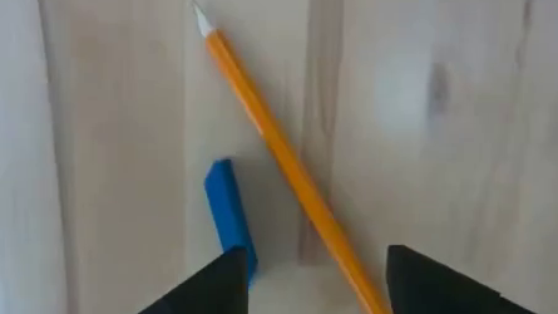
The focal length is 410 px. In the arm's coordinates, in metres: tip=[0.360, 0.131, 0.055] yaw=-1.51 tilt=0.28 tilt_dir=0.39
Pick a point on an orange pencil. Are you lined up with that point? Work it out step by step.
Orange pencil: pixel (292, 177)
Going straight down, the gripper lands at: (320, 233)
Error right in the picture: about -0.010 m
Error up in the picture: about 0.021 m
Picture right, in the arm's axes = (cos(yaw), sin(yaw)) = (cos(-1.51), sin(-1.51)) = (0.061, -0.998)
Picture up, in the arm's axes = (-sin(yaw), cos(yaw)) = (0.998, 0.061)
Move = error right * picture right + error up * picture up = -0.010 * (0.061, -0.998) + 0.021 * (0.998, 0.061) = (0.020, 0.011) m
Goal = tip + move = (0.360, 0.131) + (0.020, 0.011) = (0.380, 0.142) m
Distance to move = sqrt(0.020^2 + 0.011^2) = 0.023 m
Lined up (within 0.02 m)? 0.023 >= 0.02, so no
